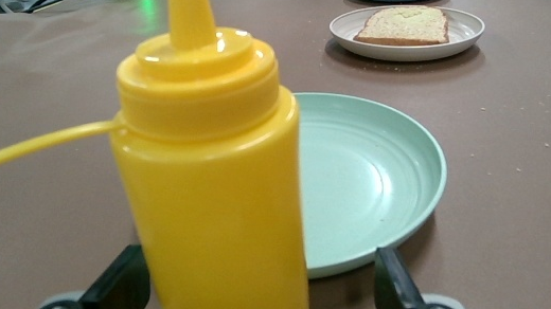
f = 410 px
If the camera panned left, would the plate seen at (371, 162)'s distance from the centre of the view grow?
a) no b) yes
b)

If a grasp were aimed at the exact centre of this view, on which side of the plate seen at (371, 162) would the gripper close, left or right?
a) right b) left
b)

